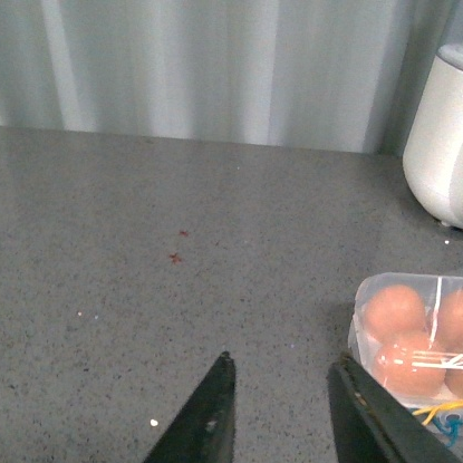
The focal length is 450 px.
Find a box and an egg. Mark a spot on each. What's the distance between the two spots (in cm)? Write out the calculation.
Box: at (452, 331), depth ≈ 30.2 cm
Egg: at (394, 311), depth ≈ 29.7 cm
Gap across the image ≈ 4.4 cm
Depth gap = 30.2 - 29.7 = 0.5 cm
Distance = √(gap across the image² + depth gap²) = √(4.4² + 0.5²) = 4.4 cm
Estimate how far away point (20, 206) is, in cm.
50.1
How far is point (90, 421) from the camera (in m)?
0.278
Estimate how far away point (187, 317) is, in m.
0.364
